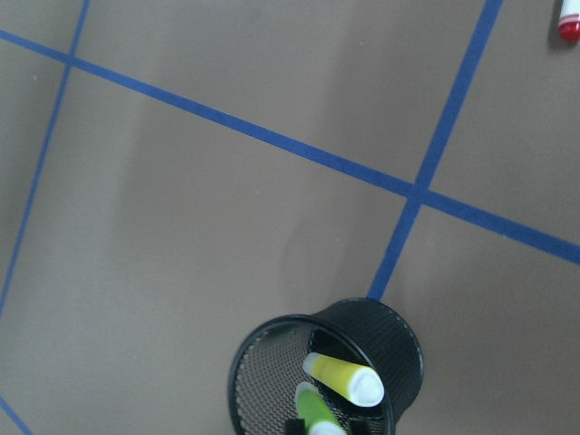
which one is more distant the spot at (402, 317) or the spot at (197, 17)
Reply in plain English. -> It would be the spot at (197, 17).
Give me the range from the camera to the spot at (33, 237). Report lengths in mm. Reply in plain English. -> Looks like 471 millimetres.
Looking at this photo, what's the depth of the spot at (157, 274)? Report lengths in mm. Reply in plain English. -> 381 millimetres, roughly.
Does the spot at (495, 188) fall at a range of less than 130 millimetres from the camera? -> No.
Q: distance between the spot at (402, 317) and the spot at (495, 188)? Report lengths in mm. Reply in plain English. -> It's about 101 millimetres.
